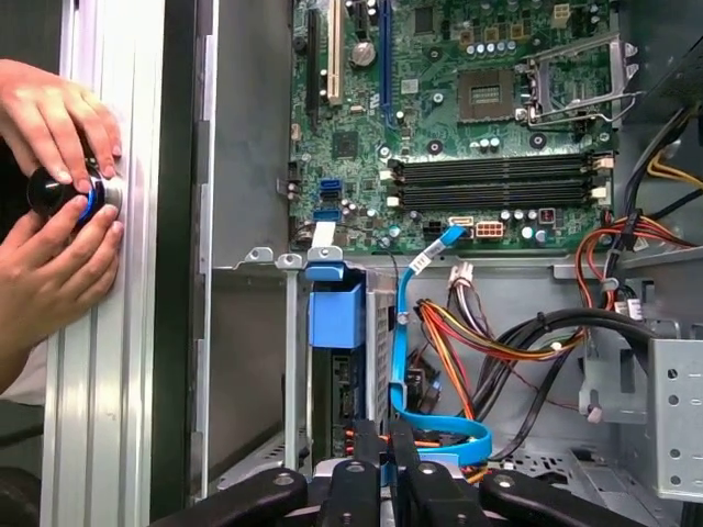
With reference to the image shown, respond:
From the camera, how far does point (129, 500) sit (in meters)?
0.409

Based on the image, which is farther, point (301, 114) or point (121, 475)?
point (121, 475)

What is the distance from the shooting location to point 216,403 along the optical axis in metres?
0.247

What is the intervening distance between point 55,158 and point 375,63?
0.292 meters

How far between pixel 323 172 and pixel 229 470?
0.749 ft

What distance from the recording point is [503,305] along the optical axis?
327mm

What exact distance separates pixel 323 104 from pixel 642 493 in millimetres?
348

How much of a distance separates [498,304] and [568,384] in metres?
0.077

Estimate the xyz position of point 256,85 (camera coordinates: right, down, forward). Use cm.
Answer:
(-6.8, -13.2, 31.0)

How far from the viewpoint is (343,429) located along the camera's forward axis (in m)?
0.203

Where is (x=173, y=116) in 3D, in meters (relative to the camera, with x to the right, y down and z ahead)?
(-0.088, -0.075, 0.212)

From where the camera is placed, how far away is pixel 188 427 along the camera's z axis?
0.668 ft

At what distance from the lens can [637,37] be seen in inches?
11.02

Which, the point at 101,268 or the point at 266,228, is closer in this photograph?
the point at 266,228

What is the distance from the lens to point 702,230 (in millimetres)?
297

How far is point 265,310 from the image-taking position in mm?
326

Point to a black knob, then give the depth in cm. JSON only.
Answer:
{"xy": [55, 193], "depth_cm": 38.8}
